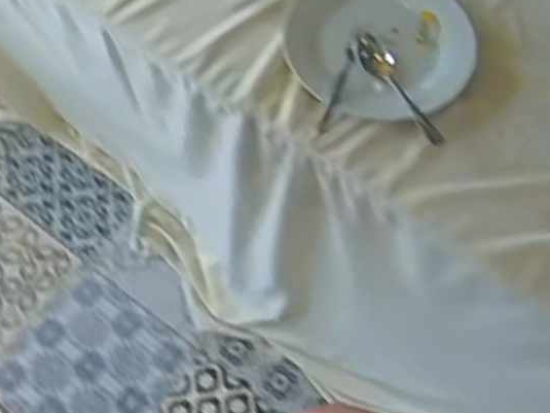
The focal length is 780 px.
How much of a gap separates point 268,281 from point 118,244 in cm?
39.2

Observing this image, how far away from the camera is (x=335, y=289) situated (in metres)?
1.229

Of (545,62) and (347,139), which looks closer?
(347,139)

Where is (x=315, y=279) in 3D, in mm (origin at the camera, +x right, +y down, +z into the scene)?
(63, 115, 1252)

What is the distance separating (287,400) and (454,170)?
76.0cm

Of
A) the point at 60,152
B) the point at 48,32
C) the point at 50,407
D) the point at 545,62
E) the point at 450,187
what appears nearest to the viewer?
the point at 450,187

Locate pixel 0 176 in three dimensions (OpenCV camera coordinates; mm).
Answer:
(-591, -64, 1651)

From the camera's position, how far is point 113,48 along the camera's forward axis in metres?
1.000

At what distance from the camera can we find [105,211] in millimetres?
1624

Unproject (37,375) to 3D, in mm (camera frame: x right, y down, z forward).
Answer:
(-449, 317, 1475)

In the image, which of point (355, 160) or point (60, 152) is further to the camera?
point (60, 152)

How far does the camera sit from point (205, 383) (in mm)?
1490

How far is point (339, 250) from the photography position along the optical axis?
1093mm

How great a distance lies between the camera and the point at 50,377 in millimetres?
1475

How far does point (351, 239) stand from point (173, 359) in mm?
613

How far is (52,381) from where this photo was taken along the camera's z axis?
1473mm

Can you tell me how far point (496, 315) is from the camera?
0.910 metres

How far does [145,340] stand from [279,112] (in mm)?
762

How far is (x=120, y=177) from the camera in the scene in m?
1.665

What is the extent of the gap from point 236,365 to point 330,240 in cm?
51.2

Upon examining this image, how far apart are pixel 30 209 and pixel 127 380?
42.3 cm

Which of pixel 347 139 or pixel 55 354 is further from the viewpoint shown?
pixel 55 354

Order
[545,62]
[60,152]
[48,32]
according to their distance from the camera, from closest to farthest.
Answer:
1. [545,62]
2. [48,32]
3. [60,152]
